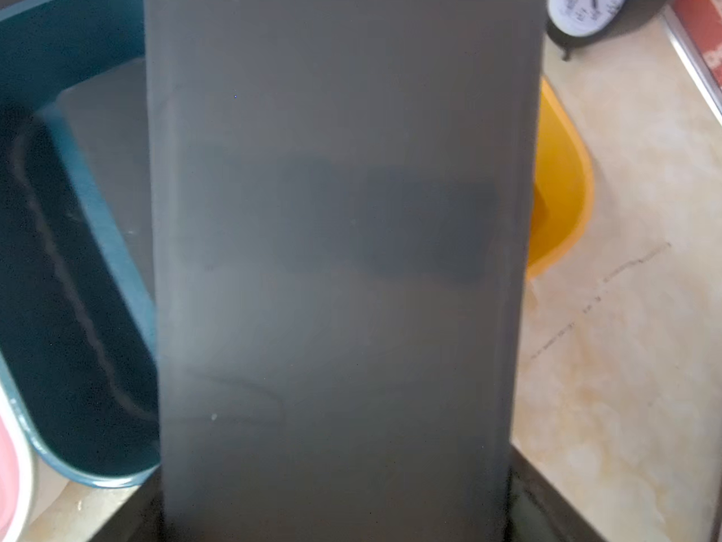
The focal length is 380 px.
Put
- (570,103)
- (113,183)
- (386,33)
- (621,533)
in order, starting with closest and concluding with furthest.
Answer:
1. (386,33)
2. (113,183)
3. (621,533)
4. (570,103)

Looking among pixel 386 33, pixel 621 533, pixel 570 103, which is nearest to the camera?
pixel 386 33

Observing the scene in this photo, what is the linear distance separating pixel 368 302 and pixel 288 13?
47mm

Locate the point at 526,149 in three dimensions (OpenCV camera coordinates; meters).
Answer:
(0.030, -0.021, 0.071)

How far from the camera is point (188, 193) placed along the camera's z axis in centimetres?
6.3

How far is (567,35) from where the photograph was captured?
1.003 feet

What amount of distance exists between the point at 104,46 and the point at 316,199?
26.4 centimetres

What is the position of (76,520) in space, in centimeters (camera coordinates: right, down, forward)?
(-18.2, 14.8, 23.2)

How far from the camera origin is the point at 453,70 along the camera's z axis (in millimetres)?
66

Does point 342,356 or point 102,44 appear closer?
point 342,356

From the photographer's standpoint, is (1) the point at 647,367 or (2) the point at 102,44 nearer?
(2) the point at 102,44

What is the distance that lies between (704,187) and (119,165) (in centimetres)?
45.0

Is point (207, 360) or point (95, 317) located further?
point (95, 317)

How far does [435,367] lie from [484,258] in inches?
0.82

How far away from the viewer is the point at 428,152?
0.221 ft

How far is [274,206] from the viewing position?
0.213 feet

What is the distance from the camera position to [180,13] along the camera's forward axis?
0.059 metres

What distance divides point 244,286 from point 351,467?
38mm

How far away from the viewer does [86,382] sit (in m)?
0.218

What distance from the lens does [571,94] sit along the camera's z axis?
0.324 m

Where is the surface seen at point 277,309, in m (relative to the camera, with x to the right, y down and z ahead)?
(-0.015, 0.006, 0.067)

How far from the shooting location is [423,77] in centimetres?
6.5

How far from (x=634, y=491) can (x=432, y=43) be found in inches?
13.70
